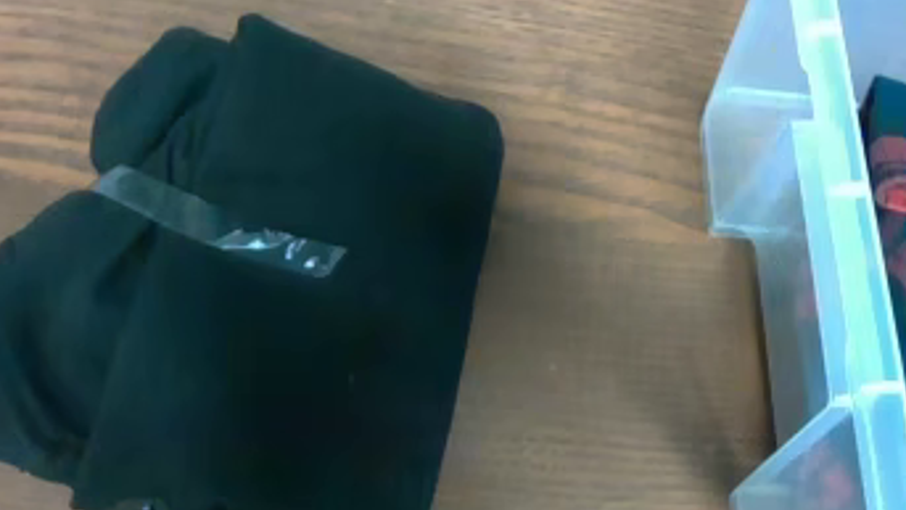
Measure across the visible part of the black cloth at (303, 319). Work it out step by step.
Real span ≈ 13.6 cm
Edge pixels: (42, 214), (456, 382)
Apparent span = √((456 − 42)² + (382 − 214)²) = 447 px
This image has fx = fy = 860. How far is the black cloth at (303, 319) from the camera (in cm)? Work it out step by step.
Depth = focal length × real span / apparent span = 860 × 13.6 / 447 = 26.2 cm
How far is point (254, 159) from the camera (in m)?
0.28
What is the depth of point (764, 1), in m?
0.30
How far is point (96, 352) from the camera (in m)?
0.24
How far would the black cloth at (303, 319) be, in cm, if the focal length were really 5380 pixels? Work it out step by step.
Depth = focal length × real span / apparent span = 5380 × 13.6 / 447 = 163.7 cm
